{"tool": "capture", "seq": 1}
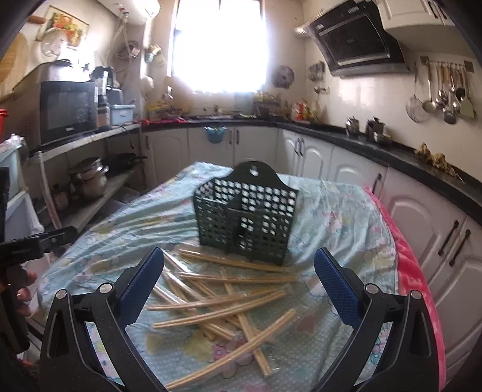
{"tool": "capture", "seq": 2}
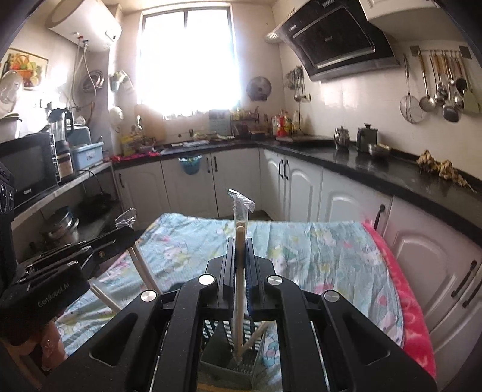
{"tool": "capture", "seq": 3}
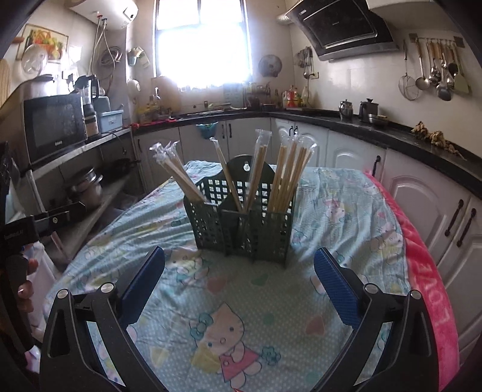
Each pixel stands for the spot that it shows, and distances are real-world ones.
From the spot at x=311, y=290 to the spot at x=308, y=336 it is 7.8 centimetres.
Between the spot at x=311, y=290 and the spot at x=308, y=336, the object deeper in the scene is the spot at x=311, y=290.
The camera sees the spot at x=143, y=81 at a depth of 155.7 centimetres.
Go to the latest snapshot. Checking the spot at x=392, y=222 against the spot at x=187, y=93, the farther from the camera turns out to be the spot at x=187, y=93.
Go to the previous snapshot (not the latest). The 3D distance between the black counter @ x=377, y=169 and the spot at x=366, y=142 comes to 46.8 centimetres.
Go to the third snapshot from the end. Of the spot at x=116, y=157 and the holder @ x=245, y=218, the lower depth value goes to the holder @ x=245, y=218.
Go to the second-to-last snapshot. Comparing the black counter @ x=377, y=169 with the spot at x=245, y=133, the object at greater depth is the spot at x=245, y=133.
